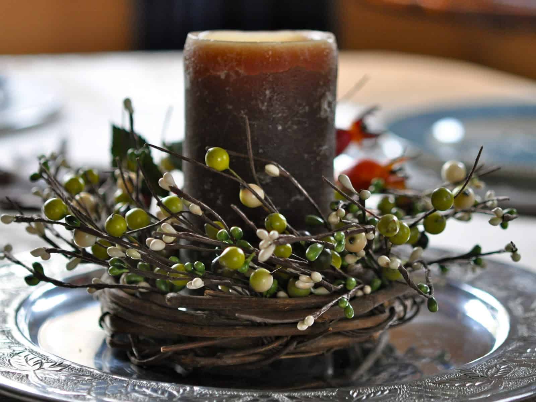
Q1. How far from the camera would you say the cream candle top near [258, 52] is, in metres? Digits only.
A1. 0.522

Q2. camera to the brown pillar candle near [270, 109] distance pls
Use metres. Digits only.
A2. 0.528

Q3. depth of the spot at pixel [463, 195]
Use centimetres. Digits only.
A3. 55.3

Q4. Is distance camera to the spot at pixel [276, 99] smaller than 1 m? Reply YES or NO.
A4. YES

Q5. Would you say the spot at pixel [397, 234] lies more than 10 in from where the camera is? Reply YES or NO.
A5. YES

